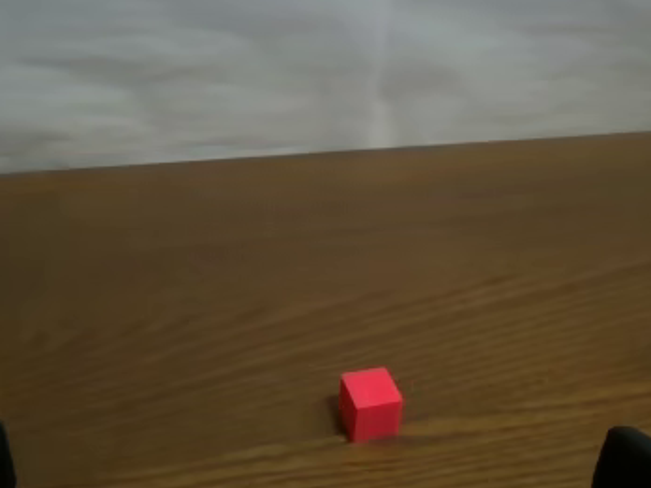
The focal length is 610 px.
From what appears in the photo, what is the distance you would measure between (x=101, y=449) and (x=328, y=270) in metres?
0.211

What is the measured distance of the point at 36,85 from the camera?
21.69 inches

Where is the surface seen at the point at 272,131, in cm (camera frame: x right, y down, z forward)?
(-5.7, -11.9, 64.1)

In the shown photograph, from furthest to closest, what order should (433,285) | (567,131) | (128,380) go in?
(567,131), (433,285), (128,380)

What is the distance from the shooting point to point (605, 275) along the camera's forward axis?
0.475 metres

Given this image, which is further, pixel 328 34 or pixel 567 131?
pixel 567 131

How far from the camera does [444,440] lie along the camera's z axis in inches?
12.85

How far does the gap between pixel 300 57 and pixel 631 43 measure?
1.293 ft

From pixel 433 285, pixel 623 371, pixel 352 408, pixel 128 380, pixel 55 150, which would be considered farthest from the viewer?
pixel 55 150

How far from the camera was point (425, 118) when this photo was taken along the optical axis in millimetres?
685

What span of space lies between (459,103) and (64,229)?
17.32 inches

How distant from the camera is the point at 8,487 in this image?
0.097 metres

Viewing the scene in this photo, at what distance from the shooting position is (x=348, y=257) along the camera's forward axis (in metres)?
0.476

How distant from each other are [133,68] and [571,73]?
0.488m

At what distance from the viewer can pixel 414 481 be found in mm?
303

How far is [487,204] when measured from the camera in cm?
56.9

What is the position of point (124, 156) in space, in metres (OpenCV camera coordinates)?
(-0.206, -0.090, 0.609)

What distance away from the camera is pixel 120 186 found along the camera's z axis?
0.565m

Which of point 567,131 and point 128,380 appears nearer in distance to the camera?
point 128,380

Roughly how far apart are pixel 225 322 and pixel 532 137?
49.4 cm

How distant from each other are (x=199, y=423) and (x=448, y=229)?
0.940 ft

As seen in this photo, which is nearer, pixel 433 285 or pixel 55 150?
pixel 433 285

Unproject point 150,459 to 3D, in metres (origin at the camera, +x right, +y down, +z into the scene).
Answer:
(-0.089, 0.109, 0.303)
